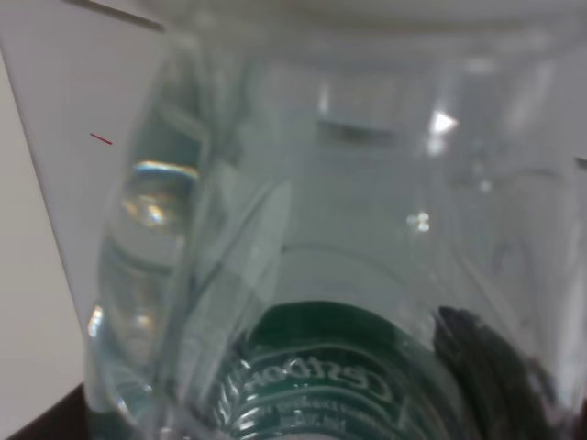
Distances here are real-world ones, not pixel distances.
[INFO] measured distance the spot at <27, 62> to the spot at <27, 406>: 25.1 cm.
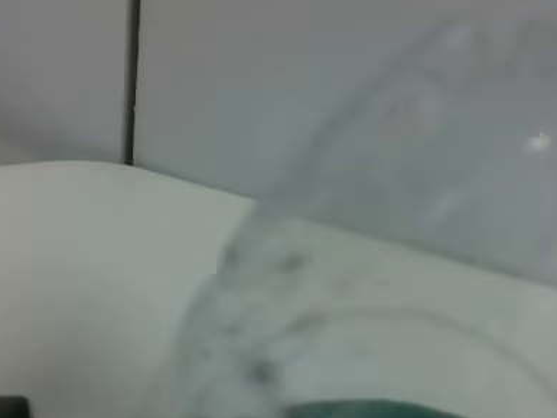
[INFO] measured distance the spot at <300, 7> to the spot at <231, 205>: 6.4 cm.
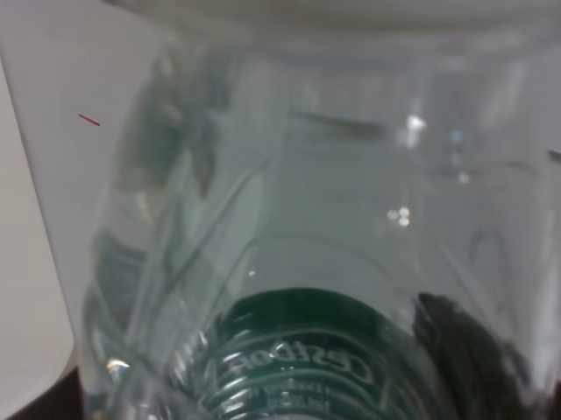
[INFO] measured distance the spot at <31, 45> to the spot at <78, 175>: 7.8 cm.
